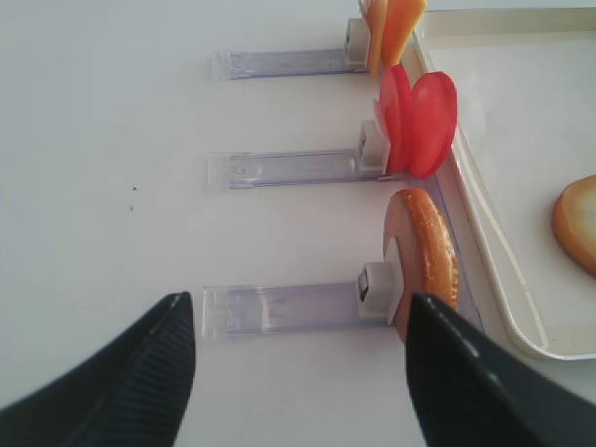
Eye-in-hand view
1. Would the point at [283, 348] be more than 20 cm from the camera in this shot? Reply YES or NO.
YES
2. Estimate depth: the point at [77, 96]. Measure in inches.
Roughly 19.1 in.
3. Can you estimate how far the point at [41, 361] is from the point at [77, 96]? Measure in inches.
The distance is about 10.7 in.
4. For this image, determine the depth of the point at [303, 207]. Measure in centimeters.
Close to 39.8 cm.
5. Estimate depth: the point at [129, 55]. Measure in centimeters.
The point at [129, 55] sits about 51.7 cm away.
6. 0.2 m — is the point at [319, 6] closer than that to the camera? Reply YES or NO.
NO
